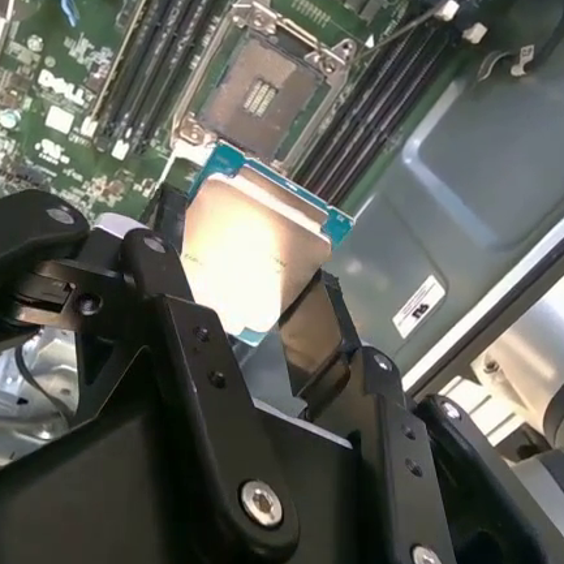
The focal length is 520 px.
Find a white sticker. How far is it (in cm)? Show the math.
Position in the image: (429, 295)
Endpoints: (398, 330), (439, 283)
Size in the image = sqrt((439 - 398)^2 + (330 - 283)^2) = 62 px
True size ≈ 3.0 cm
Distance = focal length * true size / size in the image = 520 * 3.0 / 62 = 25.2 cm
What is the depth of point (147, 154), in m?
0.312
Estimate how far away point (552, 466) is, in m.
0.311
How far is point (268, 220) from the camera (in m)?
0.139
